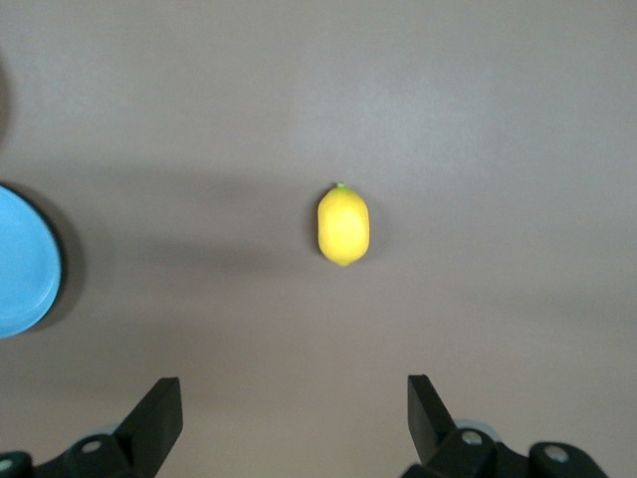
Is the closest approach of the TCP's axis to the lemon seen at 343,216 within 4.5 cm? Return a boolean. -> False
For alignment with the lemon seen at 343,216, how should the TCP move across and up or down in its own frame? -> You'd move 0.037 m to the right and 0.056 m up.
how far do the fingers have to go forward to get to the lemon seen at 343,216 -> Something like 0.249 m.
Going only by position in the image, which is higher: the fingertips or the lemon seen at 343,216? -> In the image, the lemon seen at 343,216 appears higher than the fingertips.
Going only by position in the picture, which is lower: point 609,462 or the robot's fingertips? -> Point 609,462 is lower in the picture.
